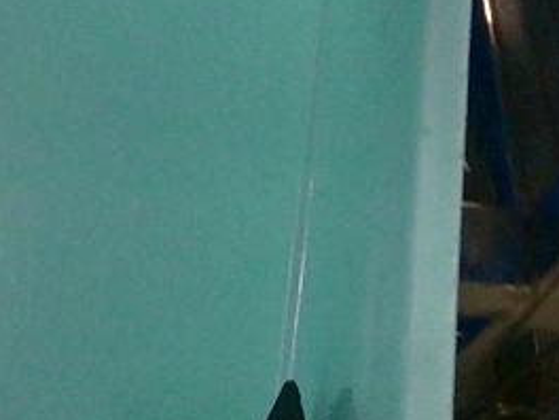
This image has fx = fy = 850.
From the look of it, the spot at pixel (428,128) is 7.2 cm from the camera.
The z-distance from the camera to the spot at pixel (229,181) is 17.0 cm.
The image puts the spot at pixel (166,355) at a depth of 15.9 cm.
distance from the spot at pixel (204,164) to the spot at pixel (138,83) is roughly 2.3 cm
The distance between the lens and the spot at pixel (204,164) is 17.0 cm.
The distance separating the spot at pixel (210,319) and the spot at pixel (166,355) is roughly 1.1 cm.
The spot at pixel (210,319) appears at a camera distance of 16.2 cm.
